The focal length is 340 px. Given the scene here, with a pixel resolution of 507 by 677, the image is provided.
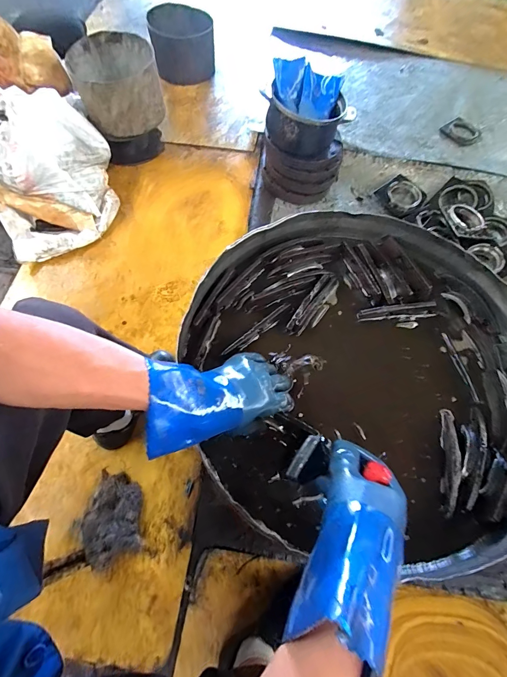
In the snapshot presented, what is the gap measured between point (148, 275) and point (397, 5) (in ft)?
7.161

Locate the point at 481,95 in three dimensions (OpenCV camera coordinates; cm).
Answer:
(103.5, -110.4, 152.6)

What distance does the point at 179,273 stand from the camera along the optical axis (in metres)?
1.096

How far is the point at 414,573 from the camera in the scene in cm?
42.9

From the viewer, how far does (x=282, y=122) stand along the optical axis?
99.6 centimetres

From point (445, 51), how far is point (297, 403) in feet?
7.062

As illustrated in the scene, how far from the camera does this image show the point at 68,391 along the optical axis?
0.348 metres

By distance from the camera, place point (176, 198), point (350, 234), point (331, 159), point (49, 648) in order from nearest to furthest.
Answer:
point (49, 648) < point (350, 234) < point (331, 159) < point (176, 198)

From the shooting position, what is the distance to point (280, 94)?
3.364 ft

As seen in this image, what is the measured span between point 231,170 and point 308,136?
381mm

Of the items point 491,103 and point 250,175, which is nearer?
point 250,175

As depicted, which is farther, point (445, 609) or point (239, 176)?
point (239, 176)

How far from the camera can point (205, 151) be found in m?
1.347

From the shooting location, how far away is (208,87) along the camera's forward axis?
1519mm

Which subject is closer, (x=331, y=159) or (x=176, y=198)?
(x=331, y=159)

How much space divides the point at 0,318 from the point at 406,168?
137.3 centimetres

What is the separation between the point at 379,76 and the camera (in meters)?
1.613

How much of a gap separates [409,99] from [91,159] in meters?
1.408

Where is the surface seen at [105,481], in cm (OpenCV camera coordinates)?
(-34.7, 33.3, 78.5)

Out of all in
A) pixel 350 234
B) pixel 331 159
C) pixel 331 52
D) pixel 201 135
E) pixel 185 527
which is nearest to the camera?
pixel 350 234

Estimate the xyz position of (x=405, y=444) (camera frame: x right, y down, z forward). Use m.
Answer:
(0.233, 0.162, 0.513)

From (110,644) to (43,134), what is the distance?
1334 millimetres

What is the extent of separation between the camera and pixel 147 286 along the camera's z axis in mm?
1071
